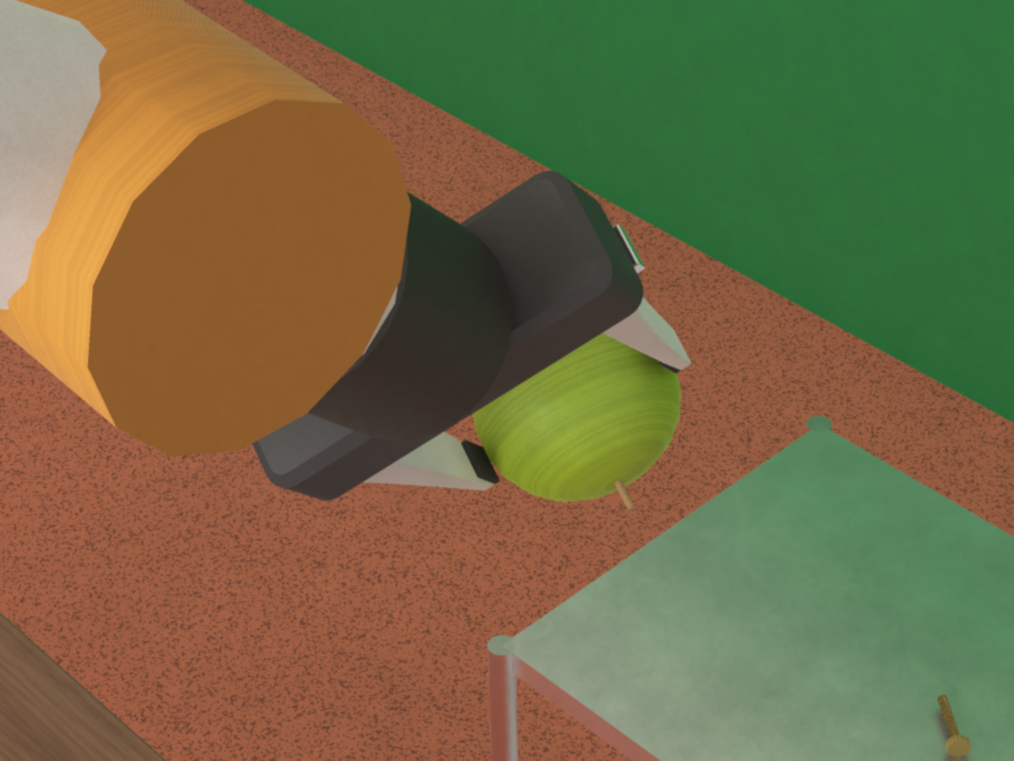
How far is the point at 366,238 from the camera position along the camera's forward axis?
496 millimetres

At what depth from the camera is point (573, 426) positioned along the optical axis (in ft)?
2.377

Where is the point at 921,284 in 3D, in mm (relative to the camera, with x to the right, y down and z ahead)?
(493, -114, 2772)

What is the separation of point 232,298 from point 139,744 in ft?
2.337

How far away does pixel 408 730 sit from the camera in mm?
2391

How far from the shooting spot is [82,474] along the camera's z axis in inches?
106.91

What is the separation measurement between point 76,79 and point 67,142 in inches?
0.55

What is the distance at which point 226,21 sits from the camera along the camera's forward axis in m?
3.542

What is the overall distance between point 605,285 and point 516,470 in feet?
0.445

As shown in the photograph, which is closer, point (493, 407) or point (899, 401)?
point (493, 407)

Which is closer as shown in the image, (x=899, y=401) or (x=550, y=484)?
(x=550, y=484)

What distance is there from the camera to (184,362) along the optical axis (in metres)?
0.477

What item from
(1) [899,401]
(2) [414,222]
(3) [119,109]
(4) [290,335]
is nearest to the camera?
(3) [119,109]

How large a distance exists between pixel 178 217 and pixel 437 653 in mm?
2046

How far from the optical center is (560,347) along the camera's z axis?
0.640m

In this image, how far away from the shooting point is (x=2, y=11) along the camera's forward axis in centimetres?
46.3

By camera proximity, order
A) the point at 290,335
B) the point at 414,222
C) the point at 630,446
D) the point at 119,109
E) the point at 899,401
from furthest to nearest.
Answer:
the point at 899,401
the point at 630,446
the point at 414,222
the point at 290,335
the point at 119,109

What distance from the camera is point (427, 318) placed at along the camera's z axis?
57.4 centimetres

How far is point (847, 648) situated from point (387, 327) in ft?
3.048

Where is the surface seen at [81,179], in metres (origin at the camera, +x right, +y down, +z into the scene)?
(-0.084, -0.039, 0.457)

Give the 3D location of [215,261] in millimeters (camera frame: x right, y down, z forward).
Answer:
(-59, -24, 470)

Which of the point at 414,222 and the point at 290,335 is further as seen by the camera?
the point at 414,222

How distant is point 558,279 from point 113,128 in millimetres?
187
